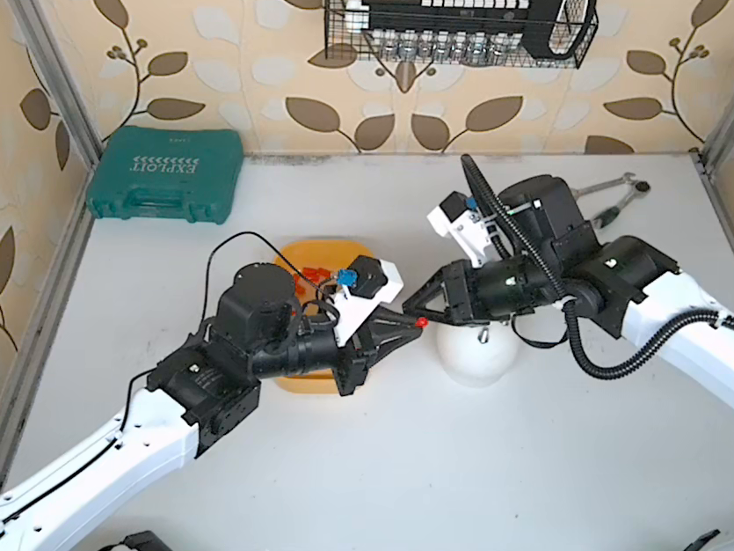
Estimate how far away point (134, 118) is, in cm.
120.9
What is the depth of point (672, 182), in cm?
119.7
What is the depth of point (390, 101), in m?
1.18
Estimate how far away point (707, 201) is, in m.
1.16
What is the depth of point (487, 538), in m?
0.86
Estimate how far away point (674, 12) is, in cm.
103.4
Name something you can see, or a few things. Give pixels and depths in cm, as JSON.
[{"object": "green plastic tool case", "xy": [196, 175], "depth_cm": 113.4}, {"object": "socket set holder rail", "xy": [555, 14], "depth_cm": 85.0}]
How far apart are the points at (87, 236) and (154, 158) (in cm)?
17.6
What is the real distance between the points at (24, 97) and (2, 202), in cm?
18.5
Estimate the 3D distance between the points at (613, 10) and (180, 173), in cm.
76.6
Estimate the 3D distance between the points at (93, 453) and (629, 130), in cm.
107.6
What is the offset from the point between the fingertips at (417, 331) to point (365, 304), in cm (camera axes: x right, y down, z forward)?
-5.8, -4.0, -8.9
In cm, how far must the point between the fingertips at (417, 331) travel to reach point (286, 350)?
15.8
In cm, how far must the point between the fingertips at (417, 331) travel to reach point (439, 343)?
22.0
